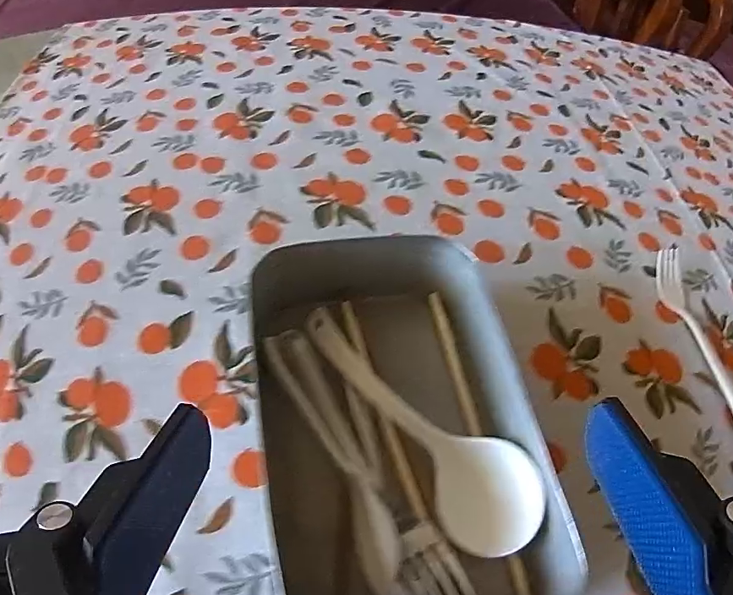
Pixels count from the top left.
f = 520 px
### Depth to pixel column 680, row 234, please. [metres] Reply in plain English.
Along the camera's viewing axis, pixel column 680, row 234 is 0.392 m out.

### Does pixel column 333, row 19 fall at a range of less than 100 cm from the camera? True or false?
True

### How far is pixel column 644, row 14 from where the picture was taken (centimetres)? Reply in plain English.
Relative to the camera, pixel column 644, row 14 sits at a depth of 76.7 cm.

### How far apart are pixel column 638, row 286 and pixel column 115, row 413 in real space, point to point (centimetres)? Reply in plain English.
The real-world distance between pixel column 638, row 286 and pixel column 115, row 413 is approximately 36.4 cm.

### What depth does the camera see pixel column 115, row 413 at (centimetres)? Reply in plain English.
In this image, the depth of pixel column 115, row 413 is roughly 26.6 cm.

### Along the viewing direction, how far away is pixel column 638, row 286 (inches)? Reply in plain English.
The distance between the lens and pixel column 638, row 286 is 13.9 in.

